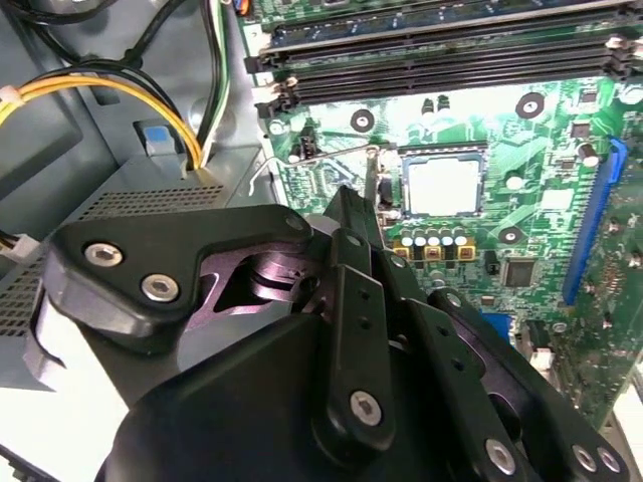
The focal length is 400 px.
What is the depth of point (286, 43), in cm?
15.0
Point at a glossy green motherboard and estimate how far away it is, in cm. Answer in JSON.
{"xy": [542, 151], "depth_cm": 18.8}
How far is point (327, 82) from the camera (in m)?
0.18
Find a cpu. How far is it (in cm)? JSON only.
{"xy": [442, 184], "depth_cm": 20.2}
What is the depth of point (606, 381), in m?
0.19
